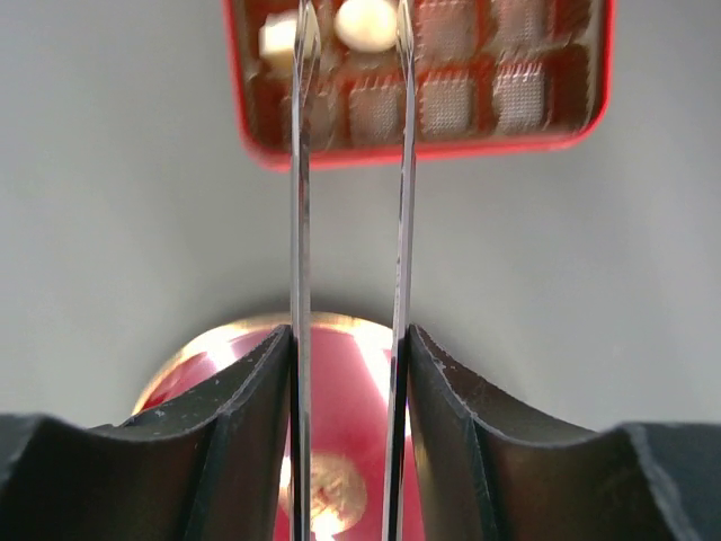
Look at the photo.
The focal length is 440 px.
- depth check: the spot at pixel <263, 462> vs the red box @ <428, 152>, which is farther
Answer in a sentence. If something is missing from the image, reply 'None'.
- Between the spot at pixel <263, 462> and the red box @ <428, 152>, the object deeper in the scene is the red box @ <428, 152>.
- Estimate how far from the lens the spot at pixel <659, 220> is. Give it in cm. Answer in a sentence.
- Along the camera's viewing axis, the spot at pixel <659, 220> is 27.0 cm out.
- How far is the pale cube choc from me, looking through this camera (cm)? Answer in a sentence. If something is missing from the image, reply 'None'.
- The estimated depth of the pale cube choc from the camera is 23.2 cm.
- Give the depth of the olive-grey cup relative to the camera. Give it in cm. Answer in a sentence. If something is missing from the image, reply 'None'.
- None
